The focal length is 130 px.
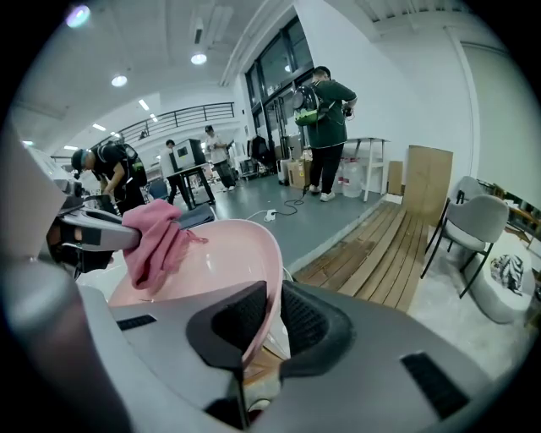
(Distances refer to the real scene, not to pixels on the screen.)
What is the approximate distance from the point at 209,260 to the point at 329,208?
1.45m

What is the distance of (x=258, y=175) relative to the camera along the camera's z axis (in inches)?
181.34

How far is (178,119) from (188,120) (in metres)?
0.42

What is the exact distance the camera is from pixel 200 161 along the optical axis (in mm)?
1918

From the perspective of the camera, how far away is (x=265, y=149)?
4.05 m

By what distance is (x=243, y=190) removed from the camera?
2.92 metres

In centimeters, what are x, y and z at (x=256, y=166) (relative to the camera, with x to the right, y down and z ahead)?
(-62.5, -194.6, 450.4)

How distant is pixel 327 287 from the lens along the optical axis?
70.1 centimetres

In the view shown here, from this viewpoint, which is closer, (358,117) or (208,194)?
(358,117)

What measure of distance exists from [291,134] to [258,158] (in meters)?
1.40

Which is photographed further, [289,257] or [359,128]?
[359,128]

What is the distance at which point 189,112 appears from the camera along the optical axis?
373.8cm

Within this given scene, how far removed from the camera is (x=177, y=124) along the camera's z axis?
3.69 meters

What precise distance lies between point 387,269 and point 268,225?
1.11m

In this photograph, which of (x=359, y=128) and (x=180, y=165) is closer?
(x=359, y=128)

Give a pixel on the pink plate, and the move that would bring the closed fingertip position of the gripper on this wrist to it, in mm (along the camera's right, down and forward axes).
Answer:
(212, 263), offset (-81, 11, 63)

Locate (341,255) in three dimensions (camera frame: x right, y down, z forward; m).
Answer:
(0.514, 0.280, 0.896)

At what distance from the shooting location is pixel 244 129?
14.965ft
